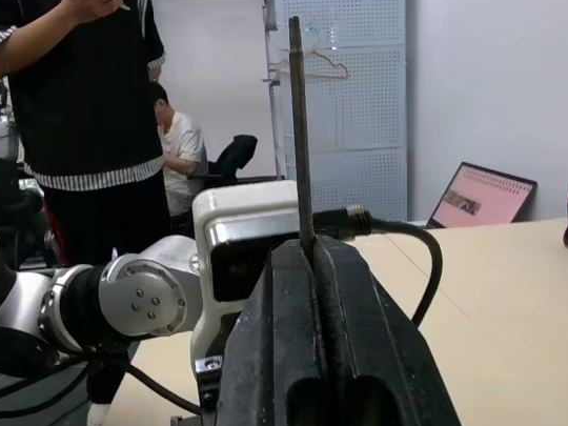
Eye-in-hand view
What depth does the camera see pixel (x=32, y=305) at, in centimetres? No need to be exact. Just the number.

30

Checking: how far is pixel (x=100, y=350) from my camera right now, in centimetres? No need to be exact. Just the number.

30

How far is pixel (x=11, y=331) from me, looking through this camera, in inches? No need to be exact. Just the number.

11

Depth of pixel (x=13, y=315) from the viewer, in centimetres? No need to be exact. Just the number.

29

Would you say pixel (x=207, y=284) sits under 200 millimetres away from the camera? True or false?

True.

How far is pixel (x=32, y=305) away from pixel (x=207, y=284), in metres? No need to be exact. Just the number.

0.22

